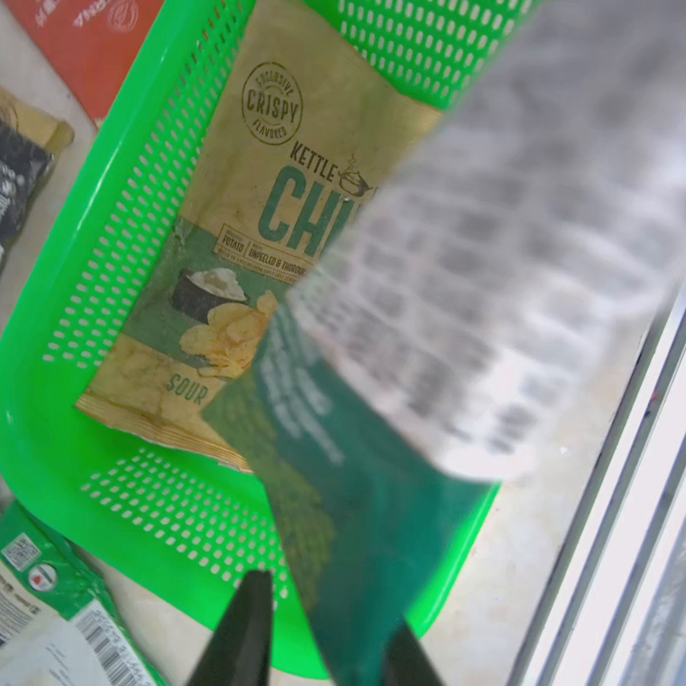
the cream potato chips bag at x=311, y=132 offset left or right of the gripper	Right by 1.0 cm
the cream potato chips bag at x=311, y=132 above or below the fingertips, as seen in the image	Above
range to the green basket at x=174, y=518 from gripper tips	15.3 cm
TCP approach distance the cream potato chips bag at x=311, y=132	25.0 cm
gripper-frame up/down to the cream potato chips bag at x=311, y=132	Up by 10.0 cm
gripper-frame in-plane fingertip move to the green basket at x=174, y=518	Left by 7.2 cm, down by 9.1 cm
